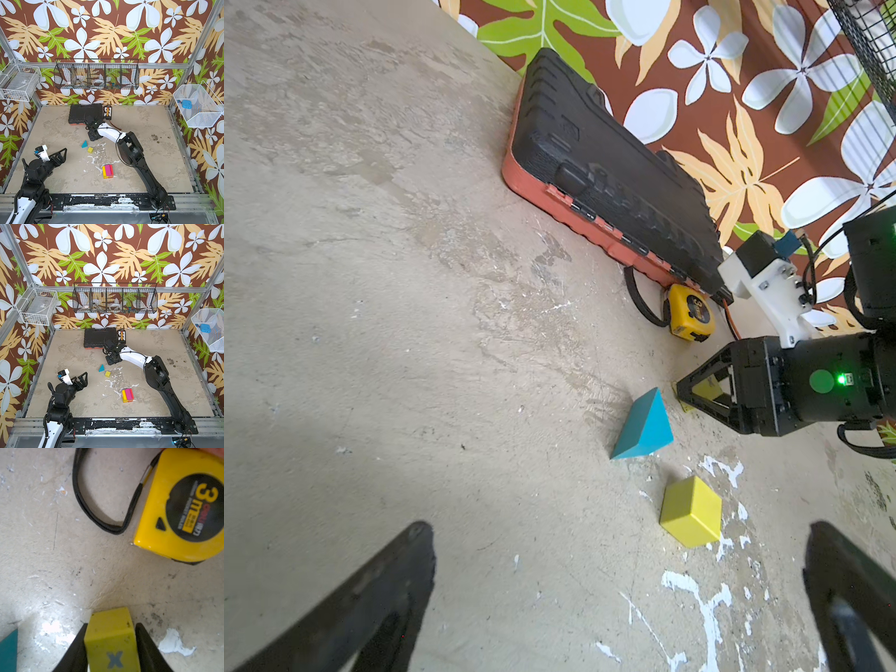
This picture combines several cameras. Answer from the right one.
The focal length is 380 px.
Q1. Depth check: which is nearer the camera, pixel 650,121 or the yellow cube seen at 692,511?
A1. the yellow cube seen at 692,511

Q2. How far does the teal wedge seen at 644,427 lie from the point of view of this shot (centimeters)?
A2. 25.6 cm

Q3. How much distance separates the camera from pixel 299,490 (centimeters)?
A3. 17.2 cm

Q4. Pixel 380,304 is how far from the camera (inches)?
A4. 9.0 in

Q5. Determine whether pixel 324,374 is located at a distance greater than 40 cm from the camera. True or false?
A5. false

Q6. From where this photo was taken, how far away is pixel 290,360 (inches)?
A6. 7.6 in

